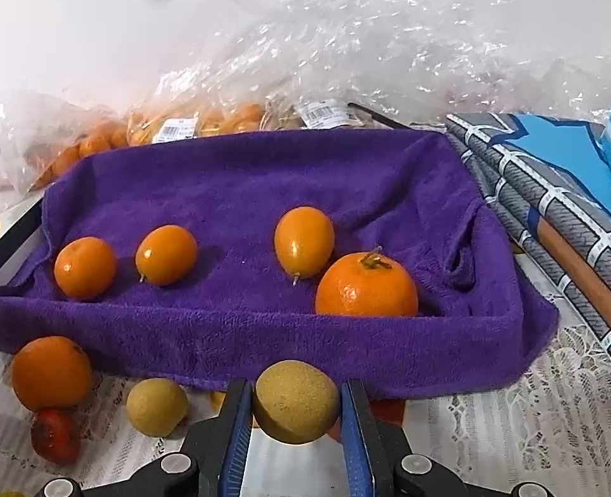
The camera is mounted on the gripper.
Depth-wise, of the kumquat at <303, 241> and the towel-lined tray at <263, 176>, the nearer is the kumquat.
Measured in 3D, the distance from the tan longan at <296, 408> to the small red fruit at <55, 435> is 106 mm.
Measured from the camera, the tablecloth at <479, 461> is 121 mm away.
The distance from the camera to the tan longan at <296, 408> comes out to 105 mm.
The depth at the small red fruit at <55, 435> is 122 mm.
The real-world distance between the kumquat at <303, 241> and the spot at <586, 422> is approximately 163 mm.
